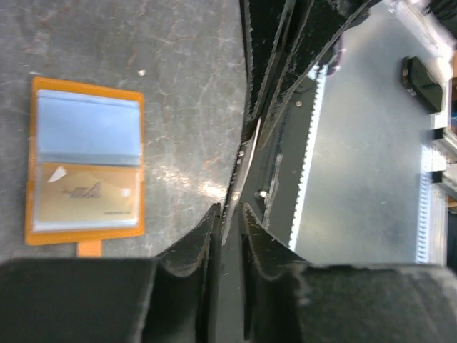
Assuming camera axes x right, y down, z forward, what's the position vector of the gold credit card with respect to the gripper fingertips, in centimeters?
=> (-14.9, 0.0, 11.7)
